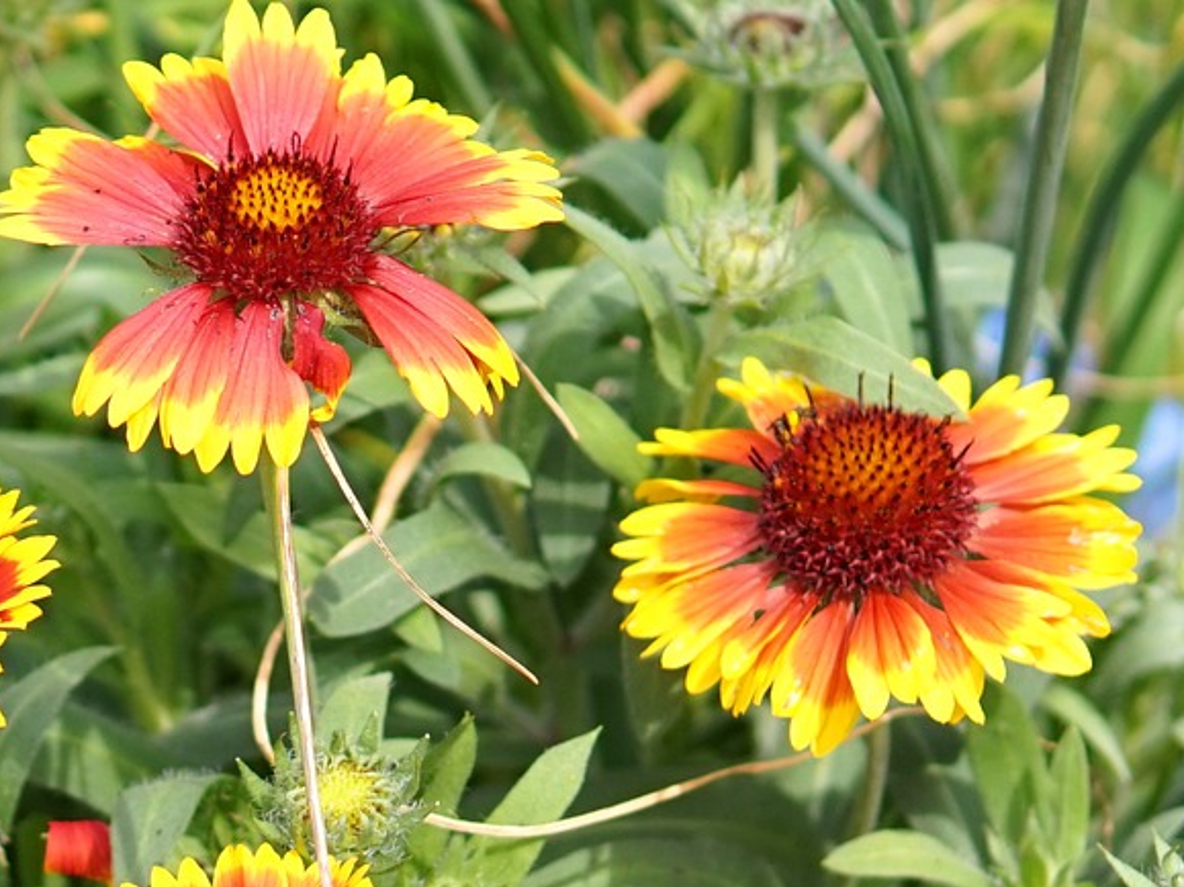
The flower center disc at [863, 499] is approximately 2.6 cm in width.
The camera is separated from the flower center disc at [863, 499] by 42.5 cm.
